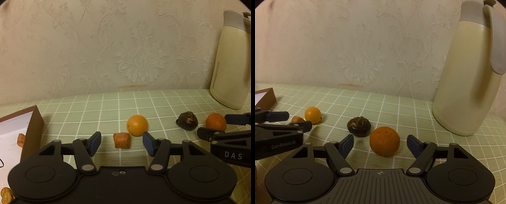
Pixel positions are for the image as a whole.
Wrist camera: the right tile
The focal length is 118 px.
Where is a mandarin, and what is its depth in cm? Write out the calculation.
Location: (384, 141)
Opposite edges: (369, 141), (400, 141)
Size in the image = 400 − 369 = 31 px
Real size ≈ 4.2 cm
Depth = focal length × real size / size in the image = 118 × 4.2 / 31 = 16.0 cm
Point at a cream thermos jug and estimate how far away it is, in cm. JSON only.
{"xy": [471, 75], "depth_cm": 13.9}
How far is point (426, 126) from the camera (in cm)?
22.0
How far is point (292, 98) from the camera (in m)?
0.27
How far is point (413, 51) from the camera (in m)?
0.26
